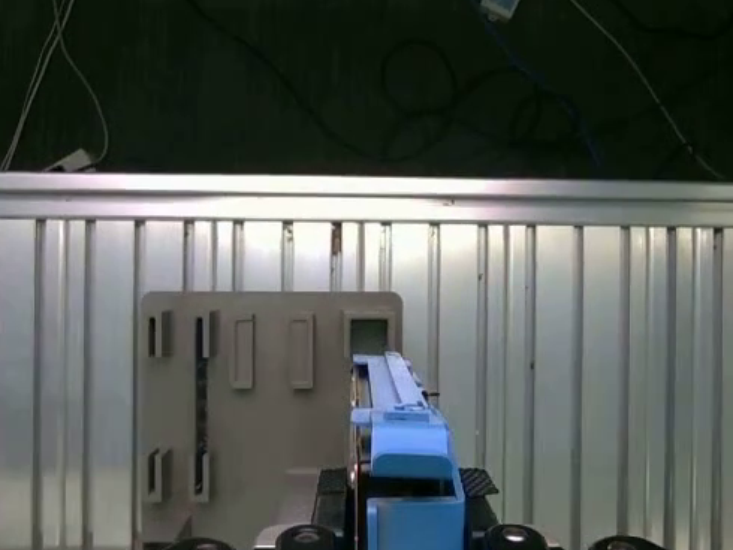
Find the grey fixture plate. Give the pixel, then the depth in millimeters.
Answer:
(262, 426), 473 millimeters

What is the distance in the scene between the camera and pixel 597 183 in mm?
489

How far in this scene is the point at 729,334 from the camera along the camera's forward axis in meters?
0.495

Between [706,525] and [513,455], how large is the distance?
173mm

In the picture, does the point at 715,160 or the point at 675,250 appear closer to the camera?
the point at 675,250

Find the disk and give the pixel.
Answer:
(397, 404)

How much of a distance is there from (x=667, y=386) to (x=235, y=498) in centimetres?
36.5

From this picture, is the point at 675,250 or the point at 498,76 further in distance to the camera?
the point at 498,76

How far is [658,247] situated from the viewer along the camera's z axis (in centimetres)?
49.3

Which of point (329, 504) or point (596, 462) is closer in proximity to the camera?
point (329, 504)

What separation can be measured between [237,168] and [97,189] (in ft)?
2.822

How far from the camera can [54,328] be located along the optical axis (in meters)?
0.474

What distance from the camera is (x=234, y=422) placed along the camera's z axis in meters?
0.472

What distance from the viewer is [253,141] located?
131.4 cm

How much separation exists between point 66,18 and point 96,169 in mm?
343

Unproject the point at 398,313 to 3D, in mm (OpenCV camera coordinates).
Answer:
(26, 31, 480)

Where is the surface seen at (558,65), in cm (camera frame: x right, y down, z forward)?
(43.1, -47.1, 132.5)

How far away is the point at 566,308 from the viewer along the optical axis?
49.1 cm

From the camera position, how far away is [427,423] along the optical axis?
0.464ft
